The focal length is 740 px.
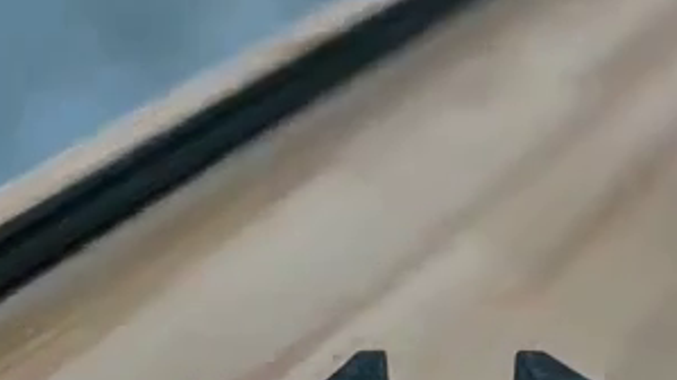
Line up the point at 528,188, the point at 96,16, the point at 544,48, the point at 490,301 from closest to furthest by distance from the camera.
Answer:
1. the point at 490,301
2. the point at 528,188
3. the point at 544,48
4. the point at 96,16

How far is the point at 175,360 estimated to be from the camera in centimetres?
30.0

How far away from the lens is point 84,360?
29.5cm

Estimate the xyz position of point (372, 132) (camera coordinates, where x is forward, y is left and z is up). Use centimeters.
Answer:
(36.9, -1.7, 2.8)

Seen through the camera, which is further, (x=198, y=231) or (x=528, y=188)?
(x=528, y=188)

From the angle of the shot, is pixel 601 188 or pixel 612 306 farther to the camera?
pixel 601 188

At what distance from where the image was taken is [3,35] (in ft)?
4.741

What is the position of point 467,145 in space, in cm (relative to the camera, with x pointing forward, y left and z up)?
(37.4, -6.6, 2.2)

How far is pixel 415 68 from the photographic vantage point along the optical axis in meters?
0.392

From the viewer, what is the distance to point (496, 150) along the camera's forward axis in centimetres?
37.5

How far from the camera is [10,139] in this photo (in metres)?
1.341

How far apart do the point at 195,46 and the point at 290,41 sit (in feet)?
3.841

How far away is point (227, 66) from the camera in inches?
14.41

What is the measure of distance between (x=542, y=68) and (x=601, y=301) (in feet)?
0.450

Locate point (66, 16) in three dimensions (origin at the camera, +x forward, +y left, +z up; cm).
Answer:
(148.7, 51.9, 32.9)

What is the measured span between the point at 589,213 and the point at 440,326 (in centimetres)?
10.5

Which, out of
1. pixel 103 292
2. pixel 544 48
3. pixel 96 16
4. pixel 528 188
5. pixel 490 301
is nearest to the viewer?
pixel 103 292

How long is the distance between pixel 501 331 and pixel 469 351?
0.062 feet

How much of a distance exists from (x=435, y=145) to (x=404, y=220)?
0.154 feet

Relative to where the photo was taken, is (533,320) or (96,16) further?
(96,16)

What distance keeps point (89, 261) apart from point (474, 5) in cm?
24.9

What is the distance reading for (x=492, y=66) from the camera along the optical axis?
0.402 meters

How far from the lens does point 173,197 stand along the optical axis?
336mm
